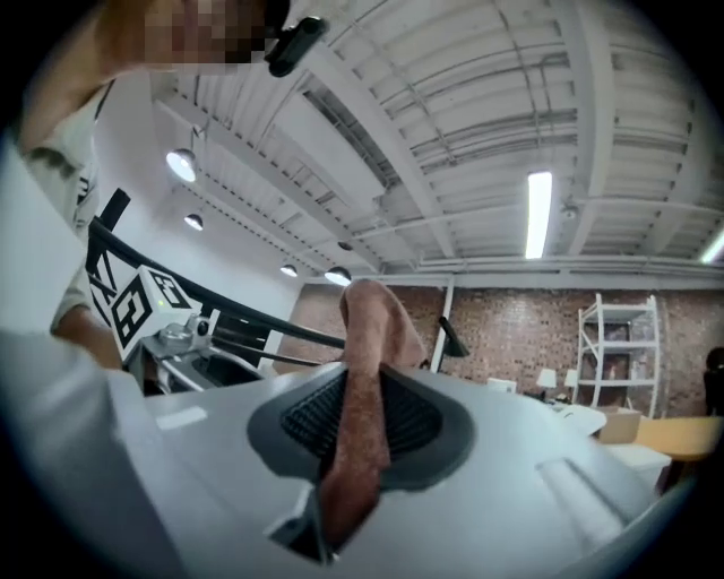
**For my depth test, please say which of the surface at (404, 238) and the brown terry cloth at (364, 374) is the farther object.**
surface at (404, 238)

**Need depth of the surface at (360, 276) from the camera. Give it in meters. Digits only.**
4.55

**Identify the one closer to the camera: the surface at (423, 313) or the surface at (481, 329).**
surface at (481, 329)

